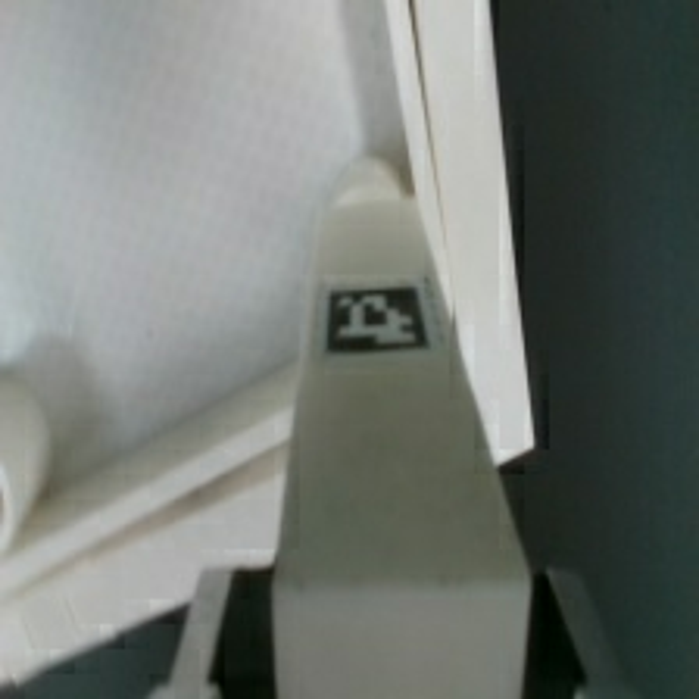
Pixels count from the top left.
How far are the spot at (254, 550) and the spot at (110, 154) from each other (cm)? I'd say 10.1 centimeters.
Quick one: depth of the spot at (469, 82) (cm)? The spot at (469, 82) sits about 15.2 centimeters away.
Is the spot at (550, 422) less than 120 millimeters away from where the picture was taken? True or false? false
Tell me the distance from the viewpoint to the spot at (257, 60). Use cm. That's 17.8 centimeters.
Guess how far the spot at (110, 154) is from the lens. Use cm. Approximately 18.8 centimeters.
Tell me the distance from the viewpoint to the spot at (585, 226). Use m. It's 0.189 meters away.
